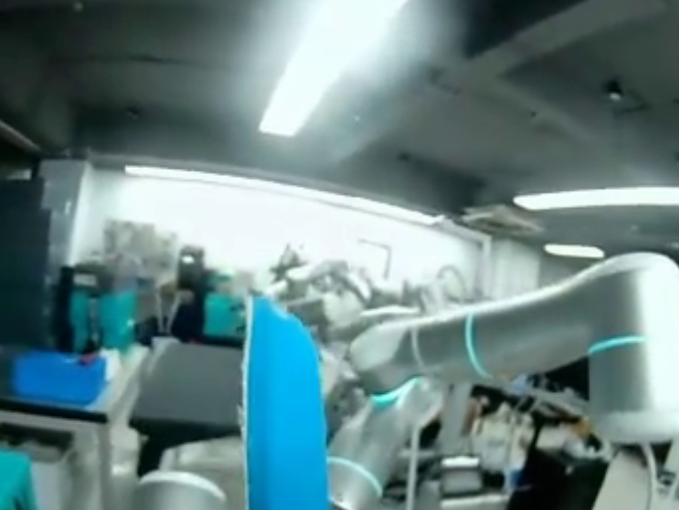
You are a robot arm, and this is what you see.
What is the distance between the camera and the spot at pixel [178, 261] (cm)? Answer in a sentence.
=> The camera is separated from the spot at pixel [178, 261] by 426.7 centimeters.
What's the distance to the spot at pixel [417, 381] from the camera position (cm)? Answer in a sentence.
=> The spot at pixel [417, 381] is at a depth of 63.3 centimeters.
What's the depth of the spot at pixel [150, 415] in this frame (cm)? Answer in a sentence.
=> The z-distance from the camera to the spot at pixel [150, 415] is 112.6 centimeters.
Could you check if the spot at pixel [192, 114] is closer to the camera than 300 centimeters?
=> no
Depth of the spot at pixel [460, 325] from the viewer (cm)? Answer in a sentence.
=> The estimated depth of the spot at pixel [460, 325] from the camera is 53.3 centimeters.
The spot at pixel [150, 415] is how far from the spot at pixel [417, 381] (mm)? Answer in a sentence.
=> The spot at pixel [417, 381] and the spot at pixel [150, 415] sit about 903 millimeters from each other.
